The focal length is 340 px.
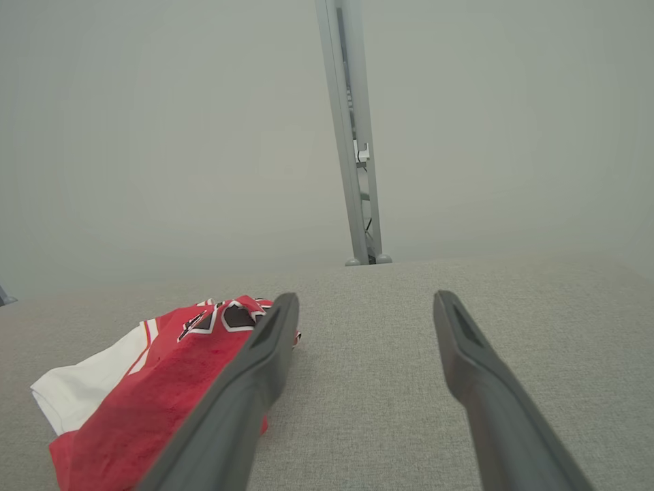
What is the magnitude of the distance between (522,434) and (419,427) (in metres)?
0.21

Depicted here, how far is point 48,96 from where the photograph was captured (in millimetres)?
752

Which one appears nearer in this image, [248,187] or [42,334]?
[42,334]

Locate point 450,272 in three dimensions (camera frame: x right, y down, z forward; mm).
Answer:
(170, 36, 447)

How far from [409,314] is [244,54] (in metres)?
0.60

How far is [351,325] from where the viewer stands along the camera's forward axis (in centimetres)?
36.5

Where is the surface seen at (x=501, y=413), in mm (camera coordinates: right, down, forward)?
(35, 34, 61)

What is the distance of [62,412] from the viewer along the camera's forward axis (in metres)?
0.32

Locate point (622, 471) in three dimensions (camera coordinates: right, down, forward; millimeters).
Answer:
(190, 146, 182)

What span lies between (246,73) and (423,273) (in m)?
0.53

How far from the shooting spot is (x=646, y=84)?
0.58m

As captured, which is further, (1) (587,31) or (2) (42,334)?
(1) (587,31)

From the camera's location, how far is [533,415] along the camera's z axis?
60mm

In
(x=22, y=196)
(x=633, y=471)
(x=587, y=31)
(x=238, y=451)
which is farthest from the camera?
(x=22, y=196)

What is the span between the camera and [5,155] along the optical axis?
31.85 inches

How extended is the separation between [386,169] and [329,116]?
15.8 centimetres

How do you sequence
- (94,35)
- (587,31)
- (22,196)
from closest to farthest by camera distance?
(587,31)
(94,35)
(22,196)

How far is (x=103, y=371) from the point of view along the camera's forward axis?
35.4 centimetres

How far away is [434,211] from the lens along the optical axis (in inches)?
29.47

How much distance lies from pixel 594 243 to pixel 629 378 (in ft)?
1.97

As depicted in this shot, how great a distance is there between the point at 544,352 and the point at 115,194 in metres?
0.89

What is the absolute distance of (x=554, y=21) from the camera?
1.908 ft
